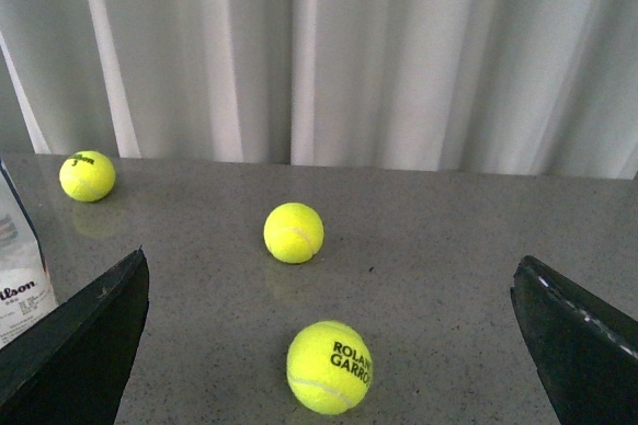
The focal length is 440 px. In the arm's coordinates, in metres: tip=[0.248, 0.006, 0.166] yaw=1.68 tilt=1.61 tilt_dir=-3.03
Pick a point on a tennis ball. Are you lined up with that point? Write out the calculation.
Tennis ball: at (329, 362)
Going straight down, the gripper lands: below the picture
Error right in the picture ≈ 0.016 m
Error up in the picture ≈ 0.139 m
Picture right, in the arm's axes = (cos(yaw), sin(yaw)) = (cos(1.68), sin(1.68)) = (-0.109, 0.994)
Picture up, in the arm's axes = (-sin(yaw), cos(yaw)) = (-0.994, -0.109)
Move = error right × picture right + error up × picture up = 0.016 × (-0.109, 0.994) + 0.139 × (-0.994, -0.109) = (-0.140, 0.001) m
Target = tip + move = (0.248, 0.006) + (-0.140, 0.001) = (0.108, 0.007) m
Distance to move = √((-0.140)² + 0.001²) = 0.140 m
Lined up (within 0.02 m)? 0.140 ≥ 0.02, so no
